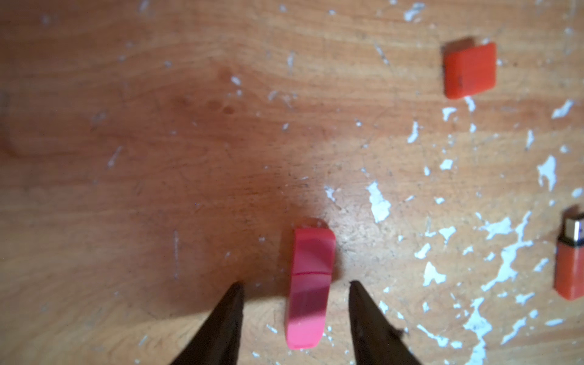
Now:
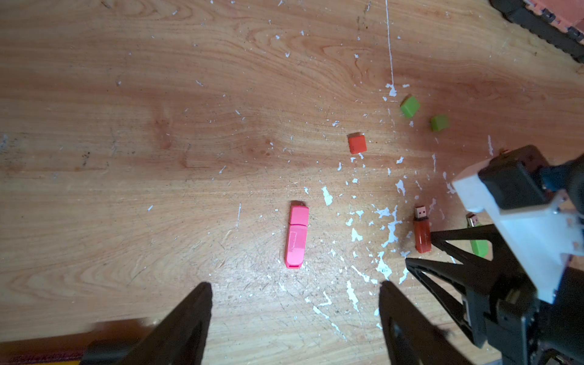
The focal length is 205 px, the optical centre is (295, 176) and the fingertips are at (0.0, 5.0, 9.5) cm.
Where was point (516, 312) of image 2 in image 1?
out of view
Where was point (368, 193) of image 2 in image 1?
[473, 190]
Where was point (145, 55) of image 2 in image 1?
out of view
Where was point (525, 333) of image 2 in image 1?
out of view
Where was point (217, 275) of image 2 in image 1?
[152, 359]
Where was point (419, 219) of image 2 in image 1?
[576, 243]
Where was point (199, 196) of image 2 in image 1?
[71, 222]
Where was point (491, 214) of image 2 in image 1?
out of view
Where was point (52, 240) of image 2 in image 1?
out of view
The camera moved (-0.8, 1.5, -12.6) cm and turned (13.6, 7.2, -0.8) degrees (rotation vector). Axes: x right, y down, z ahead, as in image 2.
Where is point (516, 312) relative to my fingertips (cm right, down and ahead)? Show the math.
Same point in image 1: out of view, so can't triangulate
Estimated depth ≈ 15.5 cm
Right of the camera ≈ 16.8 cm
Down from the camera ≈ 9.7 cm
Offset = (right, down, depth) - fingertips = (16.8, 9.7, 15.5) - (0.0, 5.0, 9.5) = (16.8, 4.7, 6.0) cm
Would the fingertips close on that exact spot? no
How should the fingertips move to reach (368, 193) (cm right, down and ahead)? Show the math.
Same point in image 1: (473, 190)
Lens distortion: small
Without the rotation = (473, 190) rotated by (-13.6, -7.2, 0.8) degrees = (438, 239)
Parallax in x = 438 - 368 = 70 px
Pixels from centre = 438 - 295 = 143 px
Depth = (focal length · move right - pixels from centre · move ahead) / parallax = (205 · (-0.8) - 143 · (-12.6)) / 70 = (-164 - (-1801.8)) / 70 = 1637.8 / 70 = 23.4 cm
Right of the camera ≈ 8.4 cm
Down from the camera ≈ 1.8 cm
Offset = (right, down, depth) - fingertips = (8.4, 1.8, 23.4) - (0.0, 5.0, 9.5) = (8.4, -3.2, 13.9) cm
Would the fingertips close on that exact spot? no
